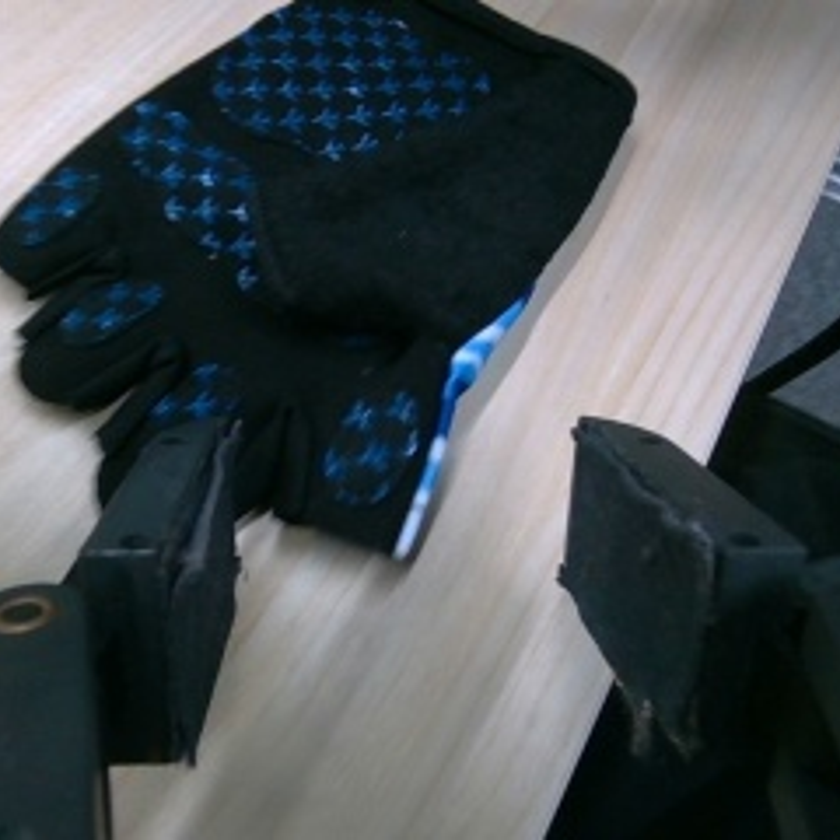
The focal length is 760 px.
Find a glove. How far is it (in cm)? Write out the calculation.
Position in the image: (288, 236)
Edge pixels: (85, 144), (487, 349)
Size in the image = √((487 - 85)² + (349 - 144)²) = 451 px
Actual size ≈ 8.2 cm
Distance from the camera = focal length · actual size / size in the image = 760 · 8.2 / 451 = 13.8 cm
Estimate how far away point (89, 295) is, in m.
0.131
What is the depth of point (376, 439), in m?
0.114
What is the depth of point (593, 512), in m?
0.090
